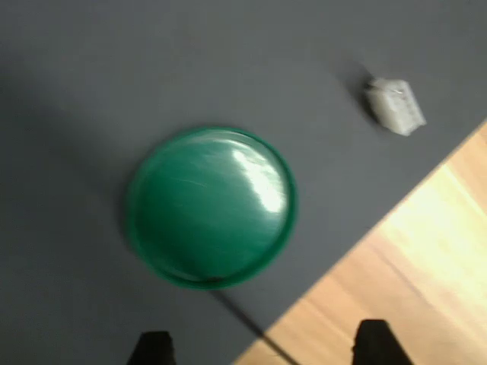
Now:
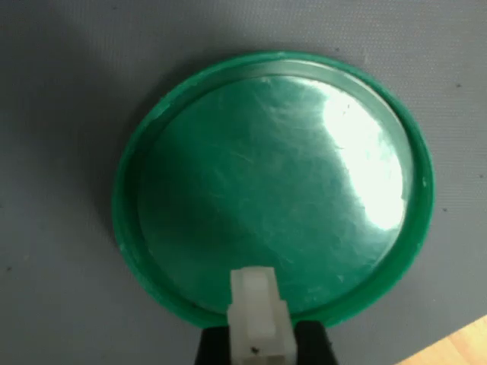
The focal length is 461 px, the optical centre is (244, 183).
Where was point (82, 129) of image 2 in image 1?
[95, 179]
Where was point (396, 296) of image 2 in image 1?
[289, 250]
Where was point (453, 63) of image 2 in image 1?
[285, 116]
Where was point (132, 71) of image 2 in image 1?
[120, 144]
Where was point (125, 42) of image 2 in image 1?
[115, 129]
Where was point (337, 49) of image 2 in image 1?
[225, 118]
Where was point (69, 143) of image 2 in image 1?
[89, 188]
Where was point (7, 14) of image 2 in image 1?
[51, 124]
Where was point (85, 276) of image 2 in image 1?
[103, 269]
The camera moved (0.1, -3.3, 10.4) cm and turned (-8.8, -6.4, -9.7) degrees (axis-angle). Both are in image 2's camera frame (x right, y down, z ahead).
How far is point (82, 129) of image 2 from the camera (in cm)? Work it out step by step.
Same point in image 1: (95, 179)
Lens distortion: small
With the camera's turn undone = (95, 179) rotated by (8.8, 6.4, 9.7) degrees = (157, 88)
Disparity in x = 157 - 82 = 75 px
Pixels from centre = 157 - 244 = -87 px
Depth = (focal length * move right - pixels from centre * move ahead) / disparity = (461 * 0.1 - (-87) * 10.4) / 75 = (46.1 - (-904.8)) / 75 = 950.9 / 75 = 12.7 cm
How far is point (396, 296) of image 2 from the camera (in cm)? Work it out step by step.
Same point in image 1: (289, 250)
Lens distortion: small
With the camera's turn undone = (289, 250) rotated by (8.8, 6.4, 9.7) degrees = (335, 191)
Disparity in y = 191 - 296 = -105 px
Pixels from centre = 191 - 183 = 8 px
Depth = (focal length * move down - pixels from centre * move ahead) / disparity = (461 * (-3.3) - 8 * 10.4) / (-105) = (-1521.3 - 83.2) / (-105) = -1604.5 / (-105) = 15.3 cm
